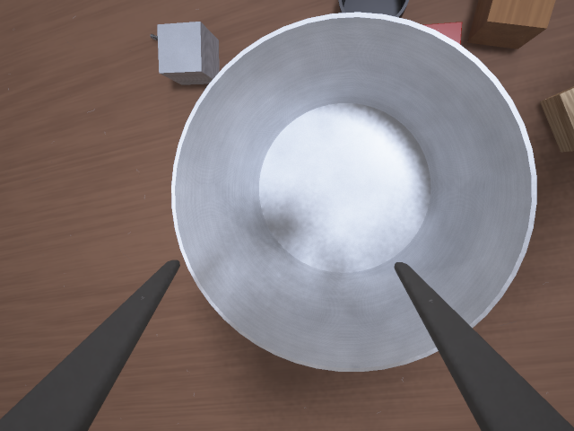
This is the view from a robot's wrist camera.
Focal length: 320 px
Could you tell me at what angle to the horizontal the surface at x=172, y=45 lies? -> Around 0 degrees.
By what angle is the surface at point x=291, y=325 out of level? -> Around 87 degrees.
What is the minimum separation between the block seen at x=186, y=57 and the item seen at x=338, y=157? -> Around 69 millimeters.
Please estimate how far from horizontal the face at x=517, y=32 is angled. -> Around 90 degrees.
